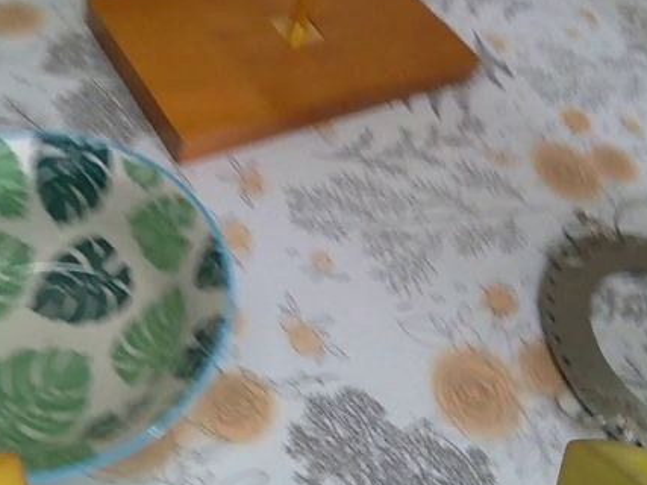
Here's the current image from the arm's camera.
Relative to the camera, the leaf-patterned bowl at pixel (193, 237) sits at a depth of 20.7 centimeters.
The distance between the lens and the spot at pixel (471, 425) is 25.0 centimeters.
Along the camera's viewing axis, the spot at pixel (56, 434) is 18.6 centimeters out.
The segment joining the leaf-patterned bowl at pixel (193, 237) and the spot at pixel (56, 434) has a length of 8.0 centimeters.
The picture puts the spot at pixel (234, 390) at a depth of 22.9 centimeters.
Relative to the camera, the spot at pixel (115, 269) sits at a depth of 22.8 centimeters.
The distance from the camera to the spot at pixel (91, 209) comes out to 22.1 centimeters.
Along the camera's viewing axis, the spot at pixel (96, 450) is 15.7 centimeters out.
